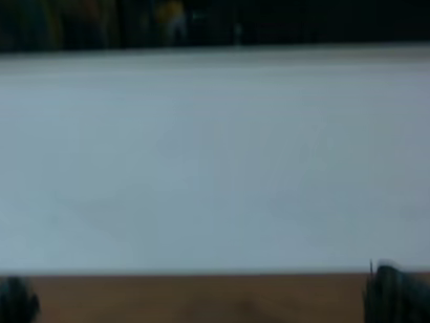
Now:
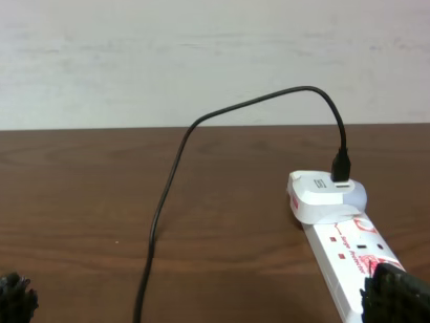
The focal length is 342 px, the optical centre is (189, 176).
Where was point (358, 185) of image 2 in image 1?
out of view
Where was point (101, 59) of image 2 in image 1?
[88, 215]
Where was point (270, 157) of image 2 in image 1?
out of view
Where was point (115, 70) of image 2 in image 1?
[102, 225]
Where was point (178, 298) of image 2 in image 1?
out of view
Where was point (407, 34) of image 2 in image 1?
[382, 196]
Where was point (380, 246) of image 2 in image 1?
out of view
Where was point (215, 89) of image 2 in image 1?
[200, 241]
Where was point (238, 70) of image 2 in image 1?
[222, 226]
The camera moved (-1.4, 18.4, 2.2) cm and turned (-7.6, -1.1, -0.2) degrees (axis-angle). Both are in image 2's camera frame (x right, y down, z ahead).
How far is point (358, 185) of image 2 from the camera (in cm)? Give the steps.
Match in image 1: out of view, so can't triangulate
Depth ≈ 33.5 cm
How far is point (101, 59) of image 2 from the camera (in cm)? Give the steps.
Match in image 1: (88, 215)
Lens distortion: small
With the camera's turn undone = (88, 215) rotated by (7.6, 1.1, 0.2) degrees = (96, 169)
Parallax in y = 169 - 59 = 110 px
Pixels from centre = 169 - 176 = -7 px
Depth = (focal length × move down - pixels from centre × move ahead) / parallax = (342 × 18.4 - (-7) × 2.2) / 110 = (6292.8 - (-15.4)) / 110 = 6308.2 / 110 = 57.3 cm
